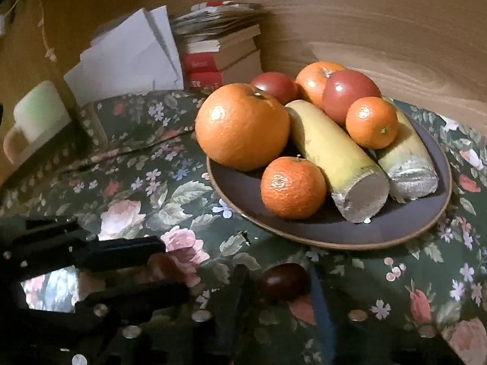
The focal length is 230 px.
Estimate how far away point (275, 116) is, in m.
0.140
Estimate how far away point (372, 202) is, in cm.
12.7
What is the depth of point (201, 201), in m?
0.163
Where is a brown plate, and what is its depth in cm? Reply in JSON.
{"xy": [397, 223], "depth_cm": 12.5}
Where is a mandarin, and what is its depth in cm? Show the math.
Location: (292, 184)
Opposite edges: (260, 187), (326, 187)
Size in the image = 326 - 260 = 66 px
Physical size ≈ 3.6 cm
Distance from the camera = focal length · physical size / size in the image = 230 · 3.6 / 66 = 12.5 cm
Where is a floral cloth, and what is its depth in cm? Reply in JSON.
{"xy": [131, 195], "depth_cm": 17.7}
